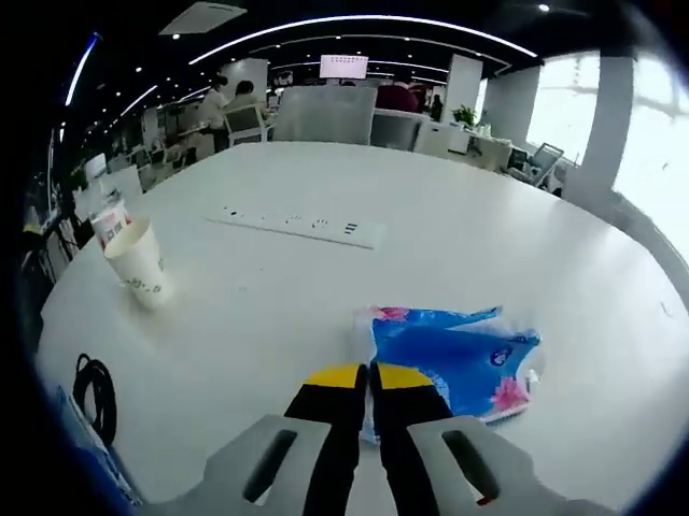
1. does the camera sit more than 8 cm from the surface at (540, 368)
yep
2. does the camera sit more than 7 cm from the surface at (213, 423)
yep
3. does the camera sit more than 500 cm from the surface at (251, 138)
nope
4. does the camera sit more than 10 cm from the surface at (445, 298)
yep
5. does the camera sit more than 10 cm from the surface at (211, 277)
yep
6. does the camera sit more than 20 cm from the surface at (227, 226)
yep
